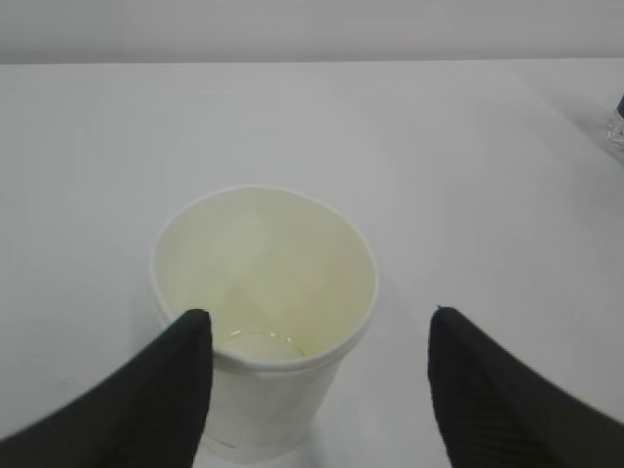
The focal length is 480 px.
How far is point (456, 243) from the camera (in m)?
0.290
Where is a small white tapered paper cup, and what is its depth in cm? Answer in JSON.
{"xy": [263, 317], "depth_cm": 21.1}
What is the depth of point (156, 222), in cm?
27.1
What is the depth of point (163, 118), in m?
0.360
